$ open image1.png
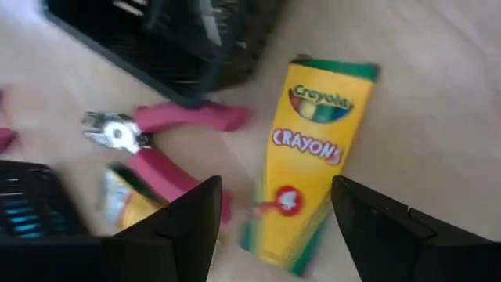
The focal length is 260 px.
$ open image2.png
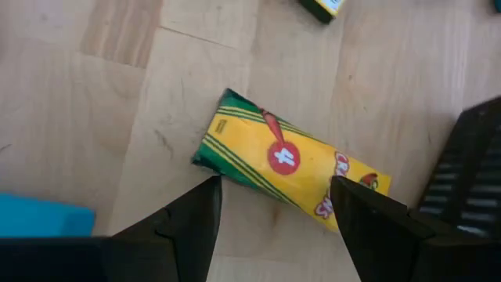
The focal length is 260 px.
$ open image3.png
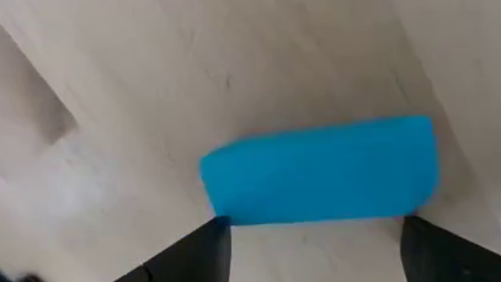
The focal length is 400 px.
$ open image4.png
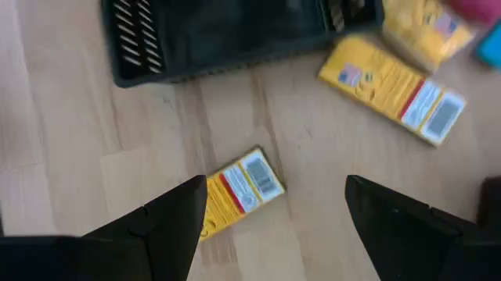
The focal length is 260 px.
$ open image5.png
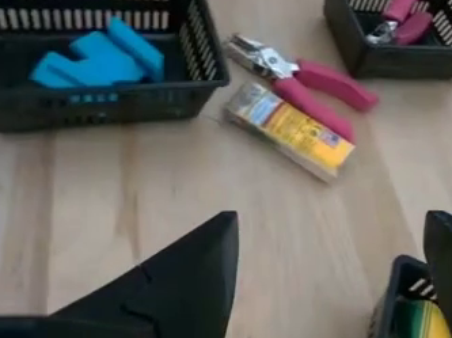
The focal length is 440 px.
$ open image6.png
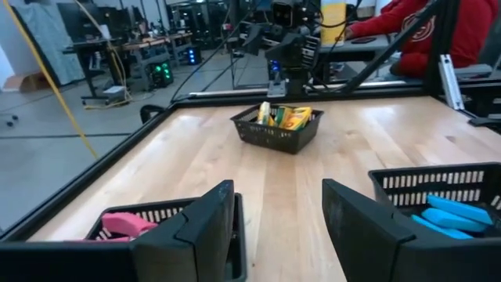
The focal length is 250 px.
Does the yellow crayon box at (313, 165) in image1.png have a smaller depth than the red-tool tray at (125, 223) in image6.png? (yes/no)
yes

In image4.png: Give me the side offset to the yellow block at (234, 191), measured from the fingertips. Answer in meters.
left by 0.024 m

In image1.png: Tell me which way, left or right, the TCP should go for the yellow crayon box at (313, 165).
right

